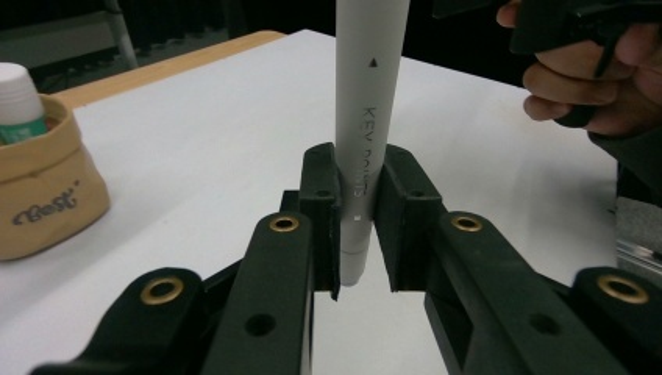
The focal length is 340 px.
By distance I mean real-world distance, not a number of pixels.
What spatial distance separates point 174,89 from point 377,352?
1.231 feet

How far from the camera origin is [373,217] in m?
0.12

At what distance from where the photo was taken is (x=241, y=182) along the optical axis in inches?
11.37

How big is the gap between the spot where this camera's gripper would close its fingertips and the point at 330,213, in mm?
31

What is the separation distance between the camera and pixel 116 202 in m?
0.26

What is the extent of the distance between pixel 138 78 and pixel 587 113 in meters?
0.52

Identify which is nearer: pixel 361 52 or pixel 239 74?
pixel 361 52

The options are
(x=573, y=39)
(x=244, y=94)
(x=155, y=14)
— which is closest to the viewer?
(x=573, y=39)

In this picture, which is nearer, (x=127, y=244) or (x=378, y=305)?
(x=378, y=305)

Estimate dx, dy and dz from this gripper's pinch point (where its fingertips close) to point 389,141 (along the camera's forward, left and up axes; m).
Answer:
(0.236, -0.050, 0.049)

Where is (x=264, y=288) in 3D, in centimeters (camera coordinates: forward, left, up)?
(5.9, 1.1, -1.7)

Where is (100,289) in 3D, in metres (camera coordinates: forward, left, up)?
(0.204, 0.140, -0.062)

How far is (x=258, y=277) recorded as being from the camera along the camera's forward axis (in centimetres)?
6.1

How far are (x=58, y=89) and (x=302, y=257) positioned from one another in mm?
2203

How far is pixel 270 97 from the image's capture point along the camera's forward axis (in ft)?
1.34

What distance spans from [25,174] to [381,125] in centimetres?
21.3

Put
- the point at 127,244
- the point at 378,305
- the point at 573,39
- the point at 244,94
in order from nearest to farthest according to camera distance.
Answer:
the point at 573,39 → the point at 378,305 → the point at 127,244 → the point at 244,94

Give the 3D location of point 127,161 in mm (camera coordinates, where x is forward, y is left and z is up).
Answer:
(301, 182, 23)

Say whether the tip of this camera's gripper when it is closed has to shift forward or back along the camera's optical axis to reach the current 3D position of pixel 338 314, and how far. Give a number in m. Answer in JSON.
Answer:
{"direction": "forward", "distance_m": 0.089}

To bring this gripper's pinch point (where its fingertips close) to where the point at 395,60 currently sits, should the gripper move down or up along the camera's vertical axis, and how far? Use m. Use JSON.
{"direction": "up", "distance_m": 0.032}

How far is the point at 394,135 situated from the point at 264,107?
5.97 inches

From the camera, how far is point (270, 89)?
427 millimetres

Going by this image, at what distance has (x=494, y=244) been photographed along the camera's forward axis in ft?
0.23

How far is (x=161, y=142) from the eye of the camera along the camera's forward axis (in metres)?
0.33

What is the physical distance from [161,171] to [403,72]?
35.5 cm

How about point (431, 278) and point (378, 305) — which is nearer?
point (431, 278)

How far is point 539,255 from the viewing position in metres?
0.24
